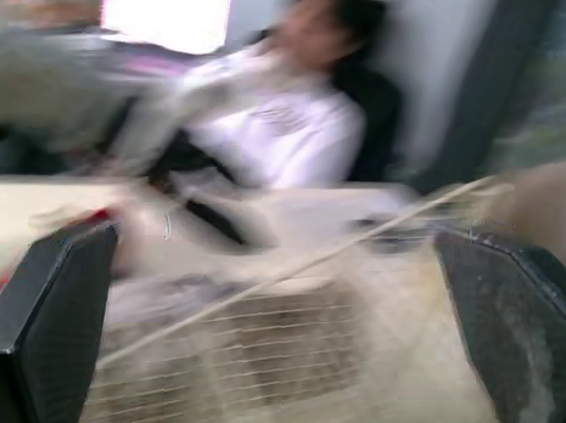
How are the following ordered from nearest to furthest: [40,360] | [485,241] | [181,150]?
[40,360], [485,241], [181,150]

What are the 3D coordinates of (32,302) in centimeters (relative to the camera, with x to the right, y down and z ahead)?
(-3.5, 1.3, 6.2)

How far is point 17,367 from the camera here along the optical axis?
5.7 cm

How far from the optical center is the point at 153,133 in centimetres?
29.3

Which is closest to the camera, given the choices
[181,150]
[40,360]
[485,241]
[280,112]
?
[40,360]

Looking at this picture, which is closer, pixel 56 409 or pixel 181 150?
pixel 56 409

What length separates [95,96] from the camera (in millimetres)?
293

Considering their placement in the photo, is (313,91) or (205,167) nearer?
(205,167)

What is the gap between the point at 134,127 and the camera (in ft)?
0.965

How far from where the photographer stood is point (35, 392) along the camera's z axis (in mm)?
61

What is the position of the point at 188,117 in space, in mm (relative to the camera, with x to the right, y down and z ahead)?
(-62, -61, 301)

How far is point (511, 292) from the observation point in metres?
0.079

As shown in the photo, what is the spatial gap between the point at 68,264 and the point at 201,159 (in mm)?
225

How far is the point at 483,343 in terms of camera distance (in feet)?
0.281

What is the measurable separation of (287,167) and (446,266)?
85.4 cm

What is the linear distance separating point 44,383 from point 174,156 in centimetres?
23.5

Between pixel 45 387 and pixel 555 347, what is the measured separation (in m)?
0.073

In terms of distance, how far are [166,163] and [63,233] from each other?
214 millimetres

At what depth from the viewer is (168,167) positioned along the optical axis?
0.288 metres

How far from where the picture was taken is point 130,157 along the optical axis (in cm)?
29.3

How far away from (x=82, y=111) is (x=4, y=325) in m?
0.266

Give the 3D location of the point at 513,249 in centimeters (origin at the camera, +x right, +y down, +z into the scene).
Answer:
(3.9, 0.7, 8.3)

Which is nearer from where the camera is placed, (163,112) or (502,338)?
(502,338)
